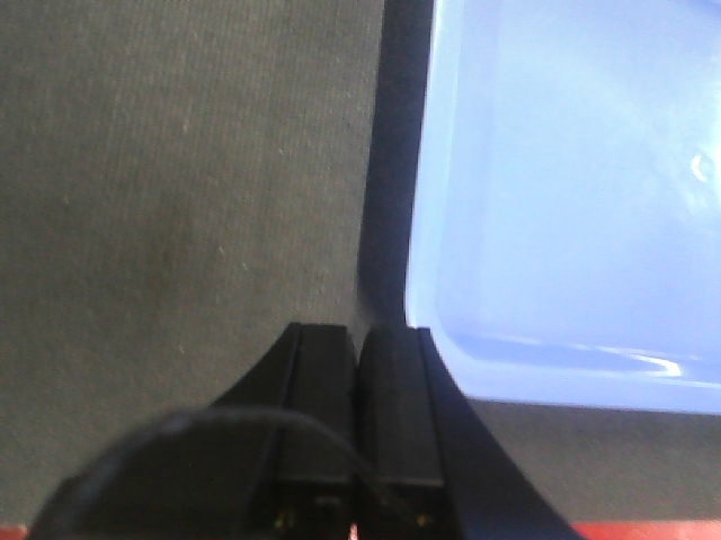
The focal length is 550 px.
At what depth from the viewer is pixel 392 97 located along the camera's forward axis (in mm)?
270

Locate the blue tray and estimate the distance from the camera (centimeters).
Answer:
(562, 191), 28.4 centimeters

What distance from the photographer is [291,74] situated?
0.805ft

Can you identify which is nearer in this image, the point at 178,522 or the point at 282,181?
the point at 178,522

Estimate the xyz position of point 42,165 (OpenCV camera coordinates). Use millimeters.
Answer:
(-117, -31, 214)

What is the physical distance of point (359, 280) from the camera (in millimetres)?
252

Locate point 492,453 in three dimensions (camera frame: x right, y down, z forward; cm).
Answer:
(1.9, 2.8, 7.5)

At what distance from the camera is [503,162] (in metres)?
0.273

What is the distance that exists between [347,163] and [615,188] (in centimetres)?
14.8

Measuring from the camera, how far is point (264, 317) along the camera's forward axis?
0.237 metres

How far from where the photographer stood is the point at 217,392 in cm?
22.7

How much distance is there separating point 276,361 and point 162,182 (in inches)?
6.03

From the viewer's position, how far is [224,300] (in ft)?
0.758

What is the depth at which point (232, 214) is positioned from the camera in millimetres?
233

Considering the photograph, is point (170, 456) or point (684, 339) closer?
point (170, 456)

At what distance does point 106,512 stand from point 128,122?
7.84 inches

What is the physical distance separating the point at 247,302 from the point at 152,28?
0.401ft

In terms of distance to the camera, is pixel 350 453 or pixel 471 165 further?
pixel 471 165
